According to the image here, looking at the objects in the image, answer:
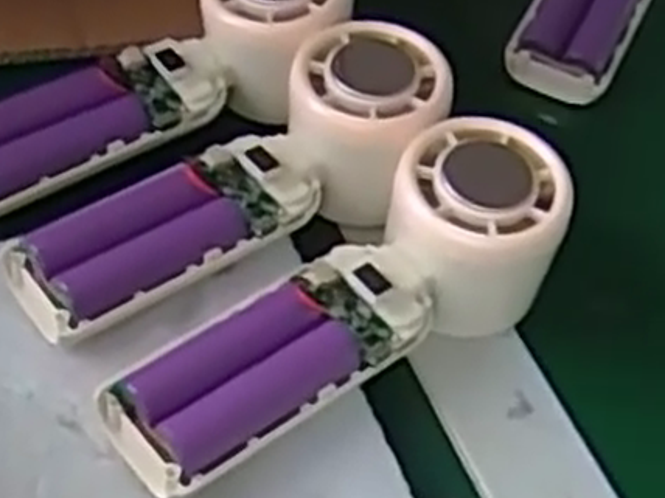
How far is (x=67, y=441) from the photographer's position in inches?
13.88

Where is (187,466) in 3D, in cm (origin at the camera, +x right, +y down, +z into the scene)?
(-4.1, 6.1, 33.5)

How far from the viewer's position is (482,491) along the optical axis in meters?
0.372

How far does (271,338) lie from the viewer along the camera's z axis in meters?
0.362

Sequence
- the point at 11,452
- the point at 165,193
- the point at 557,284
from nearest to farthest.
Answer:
1. the point at 11,452
2. the point at 165,193
3. the point at 557,284

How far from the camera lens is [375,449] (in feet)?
1.209

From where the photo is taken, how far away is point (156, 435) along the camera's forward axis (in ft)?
1.109

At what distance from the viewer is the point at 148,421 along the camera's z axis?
0.340 meters

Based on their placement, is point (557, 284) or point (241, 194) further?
point (557, 284)

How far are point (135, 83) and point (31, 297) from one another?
97mm

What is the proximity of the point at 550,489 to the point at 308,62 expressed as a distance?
0.163 m

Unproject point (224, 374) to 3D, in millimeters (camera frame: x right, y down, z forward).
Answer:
(-32, 37, 352)

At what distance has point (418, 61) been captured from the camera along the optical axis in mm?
415

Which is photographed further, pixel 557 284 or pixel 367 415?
pixel 557 284

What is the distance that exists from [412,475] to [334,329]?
0.050 metres

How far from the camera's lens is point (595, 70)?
0.492 metres

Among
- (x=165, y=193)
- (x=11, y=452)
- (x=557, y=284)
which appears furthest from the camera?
(x=557, y=284)

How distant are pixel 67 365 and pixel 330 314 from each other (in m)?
0.084

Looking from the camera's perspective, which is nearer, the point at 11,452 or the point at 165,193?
the point at 11,452

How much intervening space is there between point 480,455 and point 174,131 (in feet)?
0.512

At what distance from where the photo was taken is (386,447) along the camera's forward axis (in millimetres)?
369

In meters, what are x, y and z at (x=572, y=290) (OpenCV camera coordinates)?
(0.108, 0.019, 0.550)
